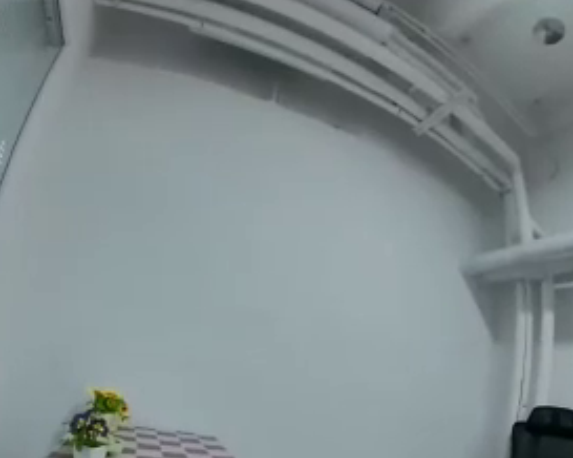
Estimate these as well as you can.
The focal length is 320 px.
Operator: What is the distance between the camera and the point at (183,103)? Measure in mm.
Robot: 1672 mm
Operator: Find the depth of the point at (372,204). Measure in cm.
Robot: 204.4 cm
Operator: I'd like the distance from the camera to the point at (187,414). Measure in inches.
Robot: 43.3 in
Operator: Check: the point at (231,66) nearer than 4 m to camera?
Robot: Yep
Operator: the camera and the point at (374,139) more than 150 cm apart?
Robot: Yep
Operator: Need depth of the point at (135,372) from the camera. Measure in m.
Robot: 1.066 m
